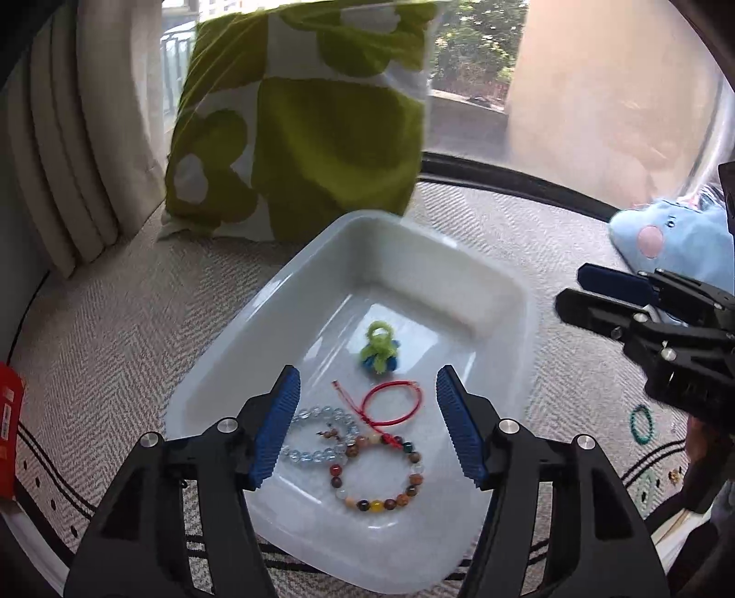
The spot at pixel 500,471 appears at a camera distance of 60 mm.
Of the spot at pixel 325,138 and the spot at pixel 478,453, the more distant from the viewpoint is the spot at pixel 325,138.
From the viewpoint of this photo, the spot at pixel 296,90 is 243 mm away.
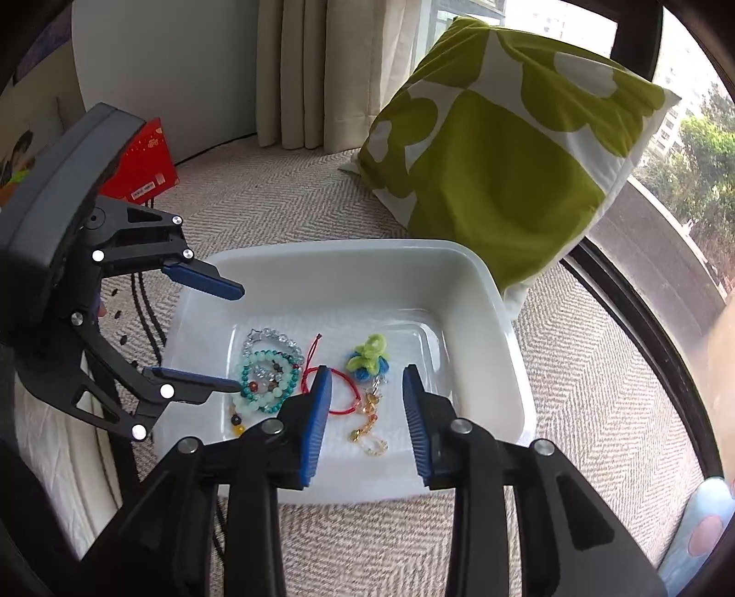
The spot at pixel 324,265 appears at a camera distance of 260 mm.
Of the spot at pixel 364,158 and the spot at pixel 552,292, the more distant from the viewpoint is the spot at pixel 364,158.
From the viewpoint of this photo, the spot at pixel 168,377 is 117 mm away.
